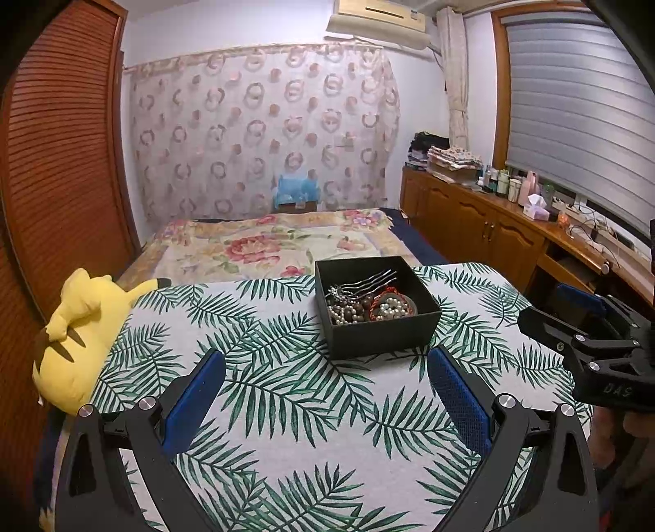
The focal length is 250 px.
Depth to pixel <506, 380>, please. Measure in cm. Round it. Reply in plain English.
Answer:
23 cm or so.
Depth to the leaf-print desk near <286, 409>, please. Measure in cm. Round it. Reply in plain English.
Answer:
22 cm or so.
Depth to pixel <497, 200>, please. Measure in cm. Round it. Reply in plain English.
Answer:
127 cm or so.
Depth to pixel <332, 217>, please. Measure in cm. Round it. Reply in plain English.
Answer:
143 cm or so.
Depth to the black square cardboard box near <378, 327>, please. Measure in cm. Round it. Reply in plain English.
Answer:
25 cm or so.
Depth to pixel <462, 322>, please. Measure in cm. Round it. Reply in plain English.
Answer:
32 cm or so.
